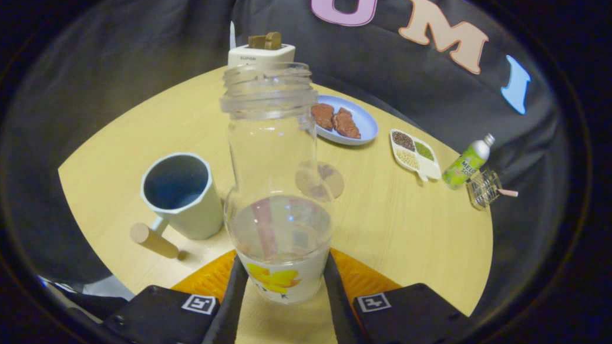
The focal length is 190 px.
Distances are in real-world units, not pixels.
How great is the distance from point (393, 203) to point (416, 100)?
56.9 centimetres

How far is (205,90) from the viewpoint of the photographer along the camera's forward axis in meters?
0.50

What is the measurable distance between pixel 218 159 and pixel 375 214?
318 mm

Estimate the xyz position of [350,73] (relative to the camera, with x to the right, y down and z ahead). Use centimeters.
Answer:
(20.2, -48.2, 71.0)

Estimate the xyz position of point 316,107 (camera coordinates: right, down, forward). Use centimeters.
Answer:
(3.4, -21.2, 52.0)

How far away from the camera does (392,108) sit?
732 millimetres

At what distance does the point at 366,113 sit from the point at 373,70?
0.34m

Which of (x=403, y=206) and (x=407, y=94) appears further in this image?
(x=407, y=94)

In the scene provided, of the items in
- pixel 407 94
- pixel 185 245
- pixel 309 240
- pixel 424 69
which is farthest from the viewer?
pixel 407 94

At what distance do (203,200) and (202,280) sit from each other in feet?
0.34

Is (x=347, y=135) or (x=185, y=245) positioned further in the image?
(x=347, y=135)

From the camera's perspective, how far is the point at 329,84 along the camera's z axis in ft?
2.65

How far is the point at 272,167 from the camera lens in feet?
0.27

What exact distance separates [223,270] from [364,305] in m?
0.09

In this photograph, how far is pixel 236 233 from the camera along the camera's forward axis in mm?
91

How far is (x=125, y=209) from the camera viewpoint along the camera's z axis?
0.23m

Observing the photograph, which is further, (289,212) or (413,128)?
(413,128)

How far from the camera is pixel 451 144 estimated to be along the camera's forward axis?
2.141 feet

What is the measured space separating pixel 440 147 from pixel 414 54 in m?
0.41

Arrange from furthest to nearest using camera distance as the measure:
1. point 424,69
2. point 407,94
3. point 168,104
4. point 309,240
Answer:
point 407,94 → point 424,69 → point 168,104 → point 309,240

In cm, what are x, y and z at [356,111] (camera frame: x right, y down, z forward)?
(14.9, -19.8, 51.8)

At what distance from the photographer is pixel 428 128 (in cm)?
68.6

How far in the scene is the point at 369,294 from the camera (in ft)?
0.26
